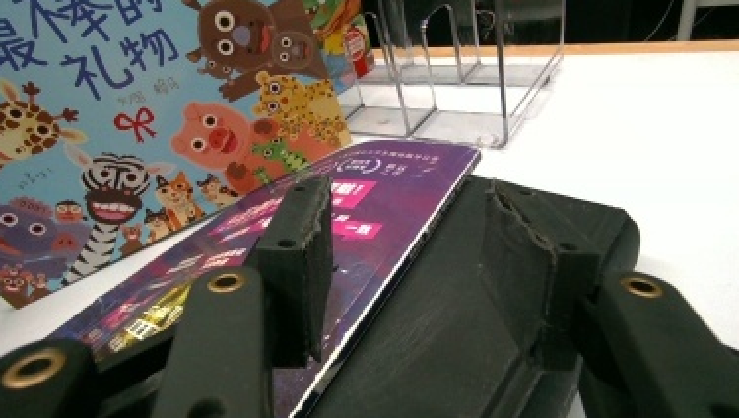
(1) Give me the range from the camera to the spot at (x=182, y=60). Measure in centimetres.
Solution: The spot at (x=182, y=60) sits about 26.9cm away.
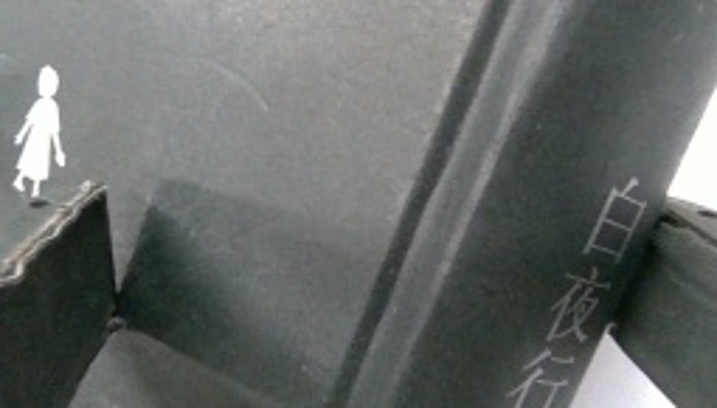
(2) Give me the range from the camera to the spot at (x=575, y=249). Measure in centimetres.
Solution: The spot at (x=575, y=249) sits about 7.5cm away.
